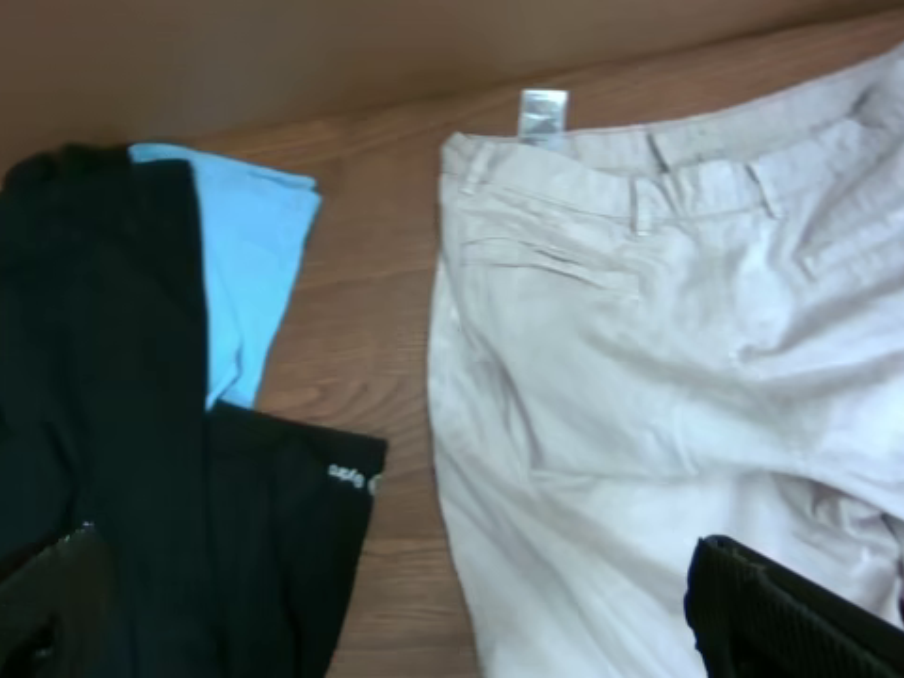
Q: left/right distance from the fingertips to the black garment at pixel (228, 516)
Measure in cm. Round it. Spell it out.
A: Left by thirteen centimetres
Q: How much farther forward along the gripper's pointing direction is the black garment at pixel (228, 516) than the fingertips in cm? Round it. Spell it out.
A: Twenty-nine centimetres
Q: Forward gap along the tool axis between gripper tips and the beige shorts at pixel (718, 309) in cm? Round it. Spell it out.
A: Thirty-six centimetres
